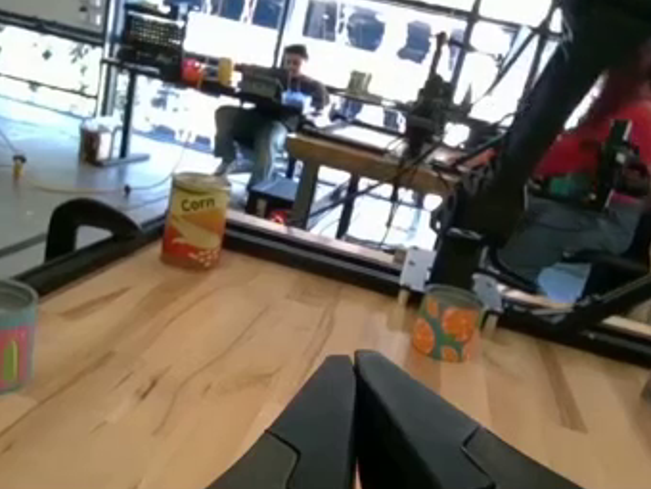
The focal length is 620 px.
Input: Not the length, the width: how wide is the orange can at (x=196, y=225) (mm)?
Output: 64 millimeters
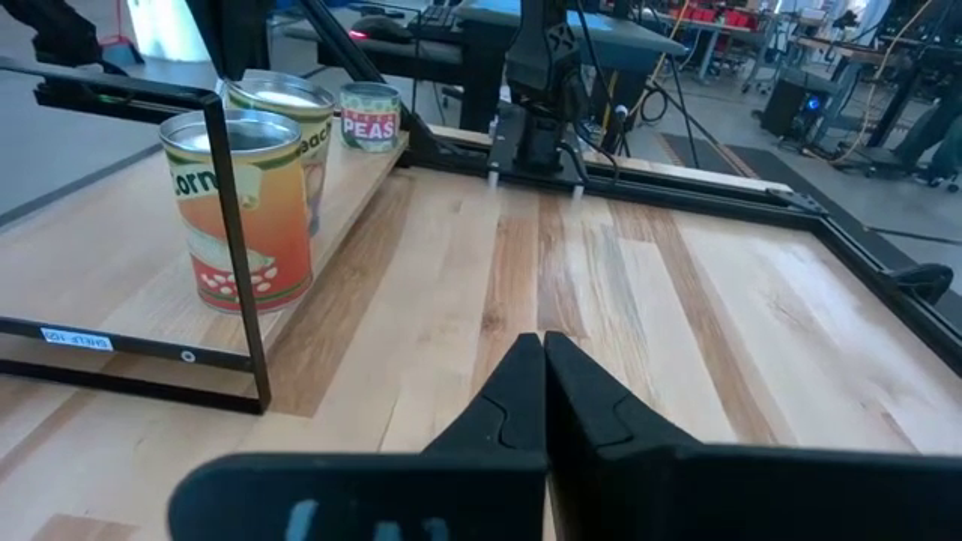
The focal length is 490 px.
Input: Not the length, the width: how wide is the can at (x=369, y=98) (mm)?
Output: 58 millimeters
